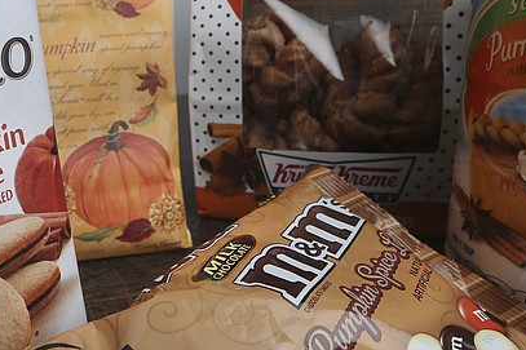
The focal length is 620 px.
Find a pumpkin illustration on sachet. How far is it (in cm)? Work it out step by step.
Location: (118, 177)
Endpoints: (74, 199), (166, 153)
Span in the image = √((166 - 74)² + (199 - 153)²) = 103 px
True span ≈ 5.2 cm
Depth = focal length × true span / span in the image = 620 × 5.2 / 103 = 31.3 cm
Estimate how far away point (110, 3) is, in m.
0.302
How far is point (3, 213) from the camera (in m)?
0.208
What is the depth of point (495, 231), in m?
0.242
